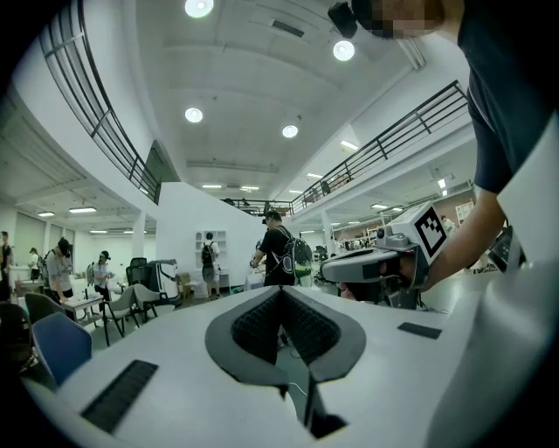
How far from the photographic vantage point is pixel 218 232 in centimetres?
436.3

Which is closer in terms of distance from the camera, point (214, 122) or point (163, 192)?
point (163, 192)

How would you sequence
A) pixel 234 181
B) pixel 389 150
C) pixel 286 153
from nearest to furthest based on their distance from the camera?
pixel 389 150
pixel 286 153
pixel 234 181

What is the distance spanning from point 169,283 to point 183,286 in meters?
0.650

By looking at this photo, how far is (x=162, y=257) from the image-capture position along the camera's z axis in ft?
11.336

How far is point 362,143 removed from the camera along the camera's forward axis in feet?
13.293

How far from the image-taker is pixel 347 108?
12.152ft

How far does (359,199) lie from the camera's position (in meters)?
4.343

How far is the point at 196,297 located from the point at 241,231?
8.751 ft

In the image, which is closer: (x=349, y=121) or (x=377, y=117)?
(x=377, y=117)

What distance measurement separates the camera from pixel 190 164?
6.803m

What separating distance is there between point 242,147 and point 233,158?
1.067 meters

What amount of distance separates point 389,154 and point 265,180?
27.207 feet

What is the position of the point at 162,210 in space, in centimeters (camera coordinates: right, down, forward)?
(-421.2, -41.6, 382.8)

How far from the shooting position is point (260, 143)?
20.833ft

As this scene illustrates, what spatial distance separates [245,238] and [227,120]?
510.6 cm

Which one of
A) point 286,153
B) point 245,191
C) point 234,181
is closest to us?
point 286,153

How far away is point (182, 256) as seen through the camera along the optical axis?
371.9 centimetres

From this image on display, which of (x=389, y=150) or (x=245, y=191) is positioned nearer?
(x=389, y=150)

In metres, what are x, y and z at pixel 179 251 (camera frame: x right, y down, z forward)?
(-3.349, 0.988, 3.730)

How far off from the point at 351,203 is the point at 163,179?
9.371m

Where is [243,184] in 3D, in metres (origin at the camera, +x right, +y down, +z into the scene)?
(-2.887, -2.980, 9.969)

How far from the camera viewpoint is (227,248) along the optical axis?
4.396 m
